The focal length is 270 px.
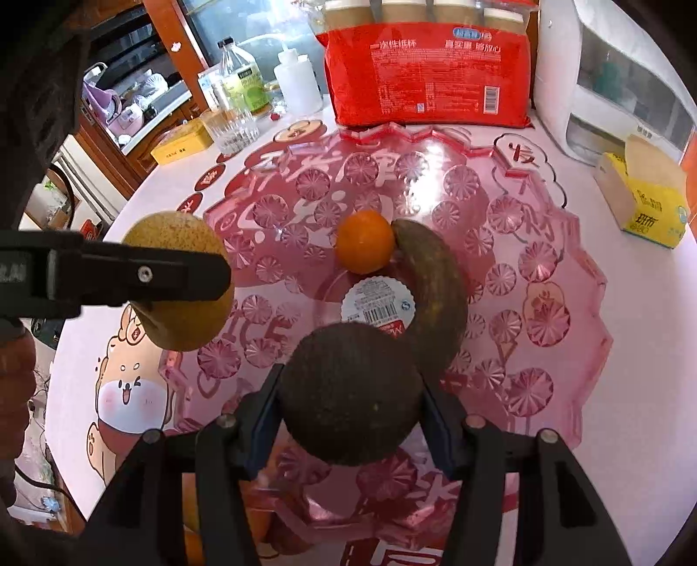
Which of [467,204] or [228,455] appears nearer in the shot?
[228,455]

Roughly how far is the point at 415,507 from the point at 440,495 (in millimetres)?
17

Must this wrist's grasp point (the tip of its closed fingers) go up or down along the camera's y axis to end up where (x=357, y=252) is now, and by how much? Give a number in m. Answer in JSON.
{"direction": "up", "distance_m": 0.069}

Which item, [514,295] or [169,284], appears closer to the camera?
[169,284]

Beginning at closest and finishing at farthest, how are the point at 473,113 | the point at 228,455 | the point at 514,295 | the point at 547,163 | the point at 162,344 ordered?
the point at 228,455 → the point at 162,344 → the point at 514,295 → the point at 547,163 → the point at 473,113

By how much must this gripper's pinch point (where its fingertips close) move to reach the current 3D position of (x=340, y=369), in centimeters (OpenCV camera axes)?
(-0.4, -1.4, -4.6)

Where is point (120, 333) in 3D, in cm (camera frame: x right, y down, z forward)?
(-29.3, 4.3, 24.6)

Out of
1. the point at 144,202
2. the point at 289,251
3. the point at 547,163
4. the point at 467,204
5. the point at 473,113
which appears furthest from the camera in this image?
the point at 144,202

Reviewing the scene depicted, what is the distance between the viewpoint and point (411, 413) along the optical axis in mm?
83

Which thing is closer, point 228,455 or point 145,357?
point 228,455

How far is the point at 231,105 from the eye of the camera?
1.223 ft

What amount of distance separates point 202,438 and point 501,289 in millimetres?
184

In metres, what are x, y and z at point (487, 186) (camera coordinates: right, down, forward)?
(0.104, -0.085, 0.168)

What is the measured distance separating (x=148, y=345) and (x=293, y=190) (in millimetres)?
224

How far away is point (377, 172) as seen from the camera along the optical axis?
0.21 metres

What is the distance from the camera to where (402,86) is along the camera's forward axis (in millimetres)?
249

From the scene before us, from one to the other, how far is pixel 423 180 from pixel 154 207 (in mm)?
444

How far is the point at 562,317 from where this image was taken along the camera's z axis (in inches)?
4.51

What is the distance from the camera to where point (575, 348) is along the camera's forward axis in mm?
98

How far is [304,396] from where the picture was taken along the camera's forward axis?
0.08m

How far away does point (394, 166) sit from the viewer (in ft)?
0.66

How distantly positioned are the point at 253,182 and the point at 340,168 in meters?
0.07

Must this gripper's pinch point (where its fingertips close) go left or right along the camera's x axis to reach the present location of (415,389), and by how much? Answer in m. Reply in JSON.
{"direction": "right", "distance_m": 0.022}

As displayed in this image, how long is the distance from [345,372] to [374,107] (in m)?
0.34

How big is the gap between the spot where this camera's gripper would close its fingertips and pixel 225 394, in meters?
0.08

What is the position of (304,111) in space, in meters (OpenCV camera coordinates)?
(-0.078, -0.326, 0.371)

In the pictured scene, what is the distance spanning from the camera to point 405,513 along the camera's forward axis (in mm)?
128
